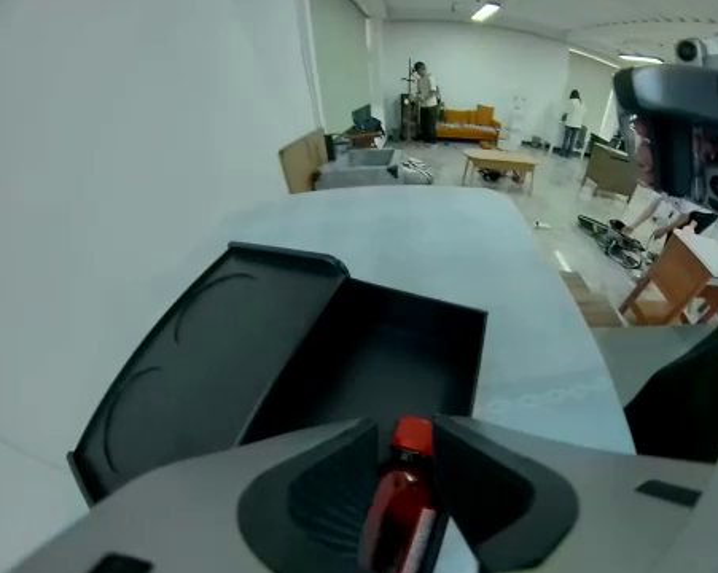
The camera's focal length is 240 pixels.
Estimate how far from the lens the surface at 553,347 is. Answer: 17.9 cm
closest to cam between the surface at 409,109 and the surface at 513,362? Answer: the surface at 513,362
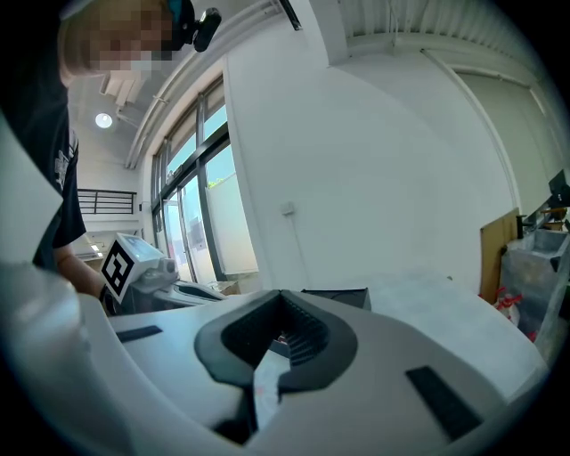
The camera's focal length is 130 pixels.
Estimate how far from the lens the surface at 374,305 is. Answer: 35.8 cm
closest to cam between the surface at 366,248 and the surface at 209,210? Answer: the surface at 366,248
